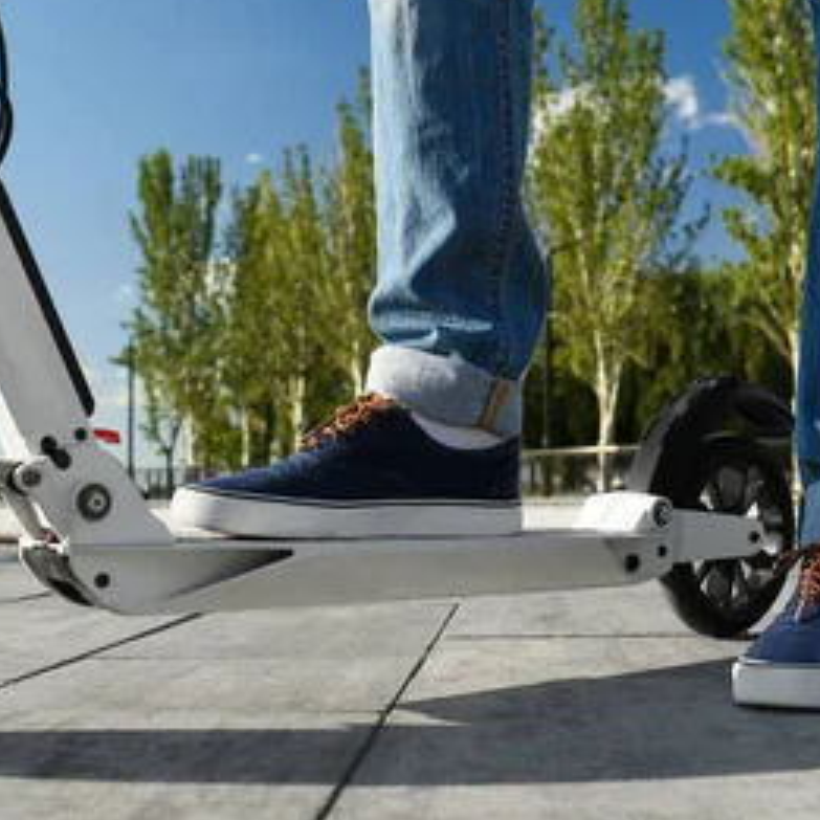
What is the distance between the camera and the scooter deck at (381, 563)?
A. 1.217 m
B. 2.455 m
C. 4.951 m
A. 1.217 m
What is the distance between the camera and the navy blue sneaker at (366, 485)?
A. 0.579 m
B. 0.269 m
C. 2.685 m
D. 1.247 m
D. 1.247 m
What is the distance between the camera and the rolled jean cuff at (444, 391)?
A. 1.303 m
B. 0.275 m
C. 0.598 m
A. 1.303 m
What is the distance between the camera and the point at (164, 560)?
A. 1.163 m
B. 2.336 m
A. 1.163 m
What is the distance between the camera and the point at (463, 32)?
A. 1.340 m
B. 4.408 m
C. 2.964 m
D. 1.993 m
A. 1.340 m
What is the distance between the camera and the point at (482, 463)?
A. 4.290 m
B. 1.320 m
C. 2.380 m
B. 1.320 m
